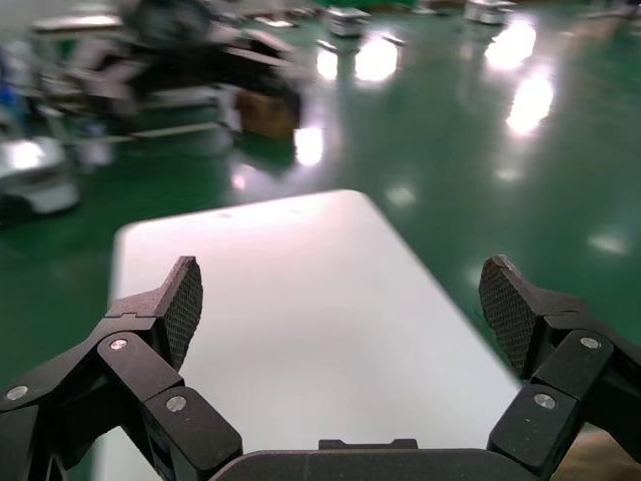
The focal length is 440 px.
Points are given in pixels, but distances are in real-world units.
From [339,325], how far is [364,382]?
0.393ft

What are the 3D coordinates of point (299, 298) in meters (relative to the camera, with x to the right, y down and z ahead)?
(-0.038, 0.105, 0.792)

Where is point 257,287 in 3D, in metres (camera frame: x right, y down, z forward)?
(-0.117, 0.087, 0.814)

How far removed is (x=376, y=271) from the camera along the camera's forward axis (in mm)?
856

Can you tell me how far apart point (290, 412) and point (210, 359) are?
0.519ft

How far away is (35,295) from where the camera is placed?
6.331 ft

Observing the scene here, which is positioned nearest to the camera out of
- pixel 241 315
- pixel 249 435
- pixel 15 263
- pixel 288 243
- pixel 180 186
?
pixel 249 435

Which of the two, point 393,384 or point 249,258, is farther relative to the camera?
point 249,258

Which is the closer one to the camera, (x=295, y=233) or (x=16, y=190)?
(x=295, y=233)

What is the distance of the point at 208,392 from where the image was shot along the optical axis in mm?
631

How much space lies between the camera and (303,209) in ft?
3.373

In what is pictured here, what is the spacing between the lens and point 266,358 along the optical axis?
2.239 feet

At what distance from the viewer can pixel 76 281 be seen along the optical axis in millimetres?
2006

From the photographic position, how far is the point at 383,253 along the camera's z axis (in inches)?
35.41

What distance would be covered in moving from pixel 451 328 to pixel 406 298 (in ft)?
0.316

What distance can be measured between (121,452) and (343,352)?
33.9 centimetres

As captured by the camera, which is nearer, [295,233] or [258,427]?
[258,427]

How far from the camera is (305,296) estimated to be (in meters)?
0.798

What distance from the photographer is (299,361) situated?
67.8 centimetres

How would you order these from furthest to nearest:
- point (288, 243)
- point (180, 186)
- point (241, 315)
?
point (180, 186) → point (288, 243) → point (241, 315)

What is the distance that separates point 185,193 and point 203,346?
82.73 inches

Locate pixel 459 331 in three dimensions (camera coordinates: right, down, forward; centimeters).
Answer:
(23.1, 15.2, 73.2)

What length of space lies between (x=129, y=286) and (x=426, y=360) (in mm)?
549
